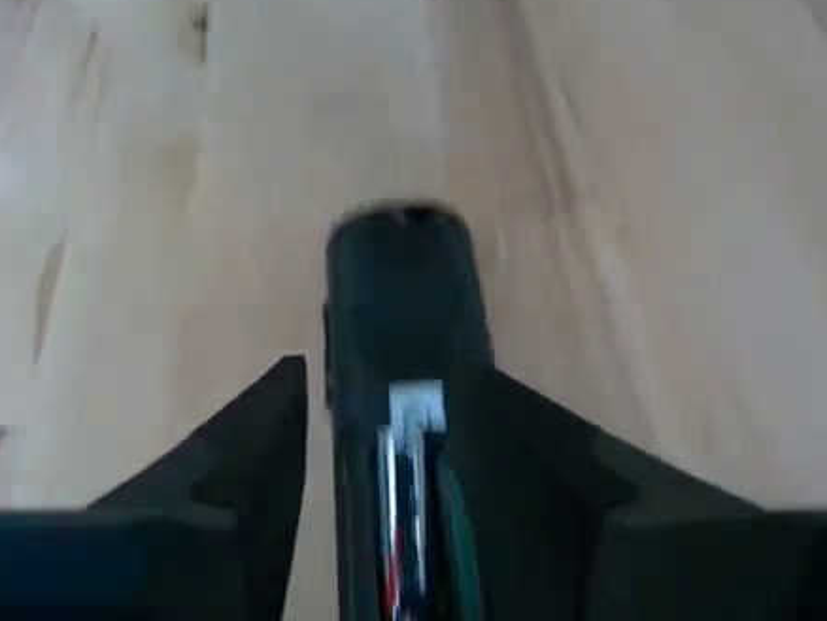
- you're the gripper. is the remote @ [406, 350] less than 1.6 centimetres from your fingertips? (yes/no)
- No
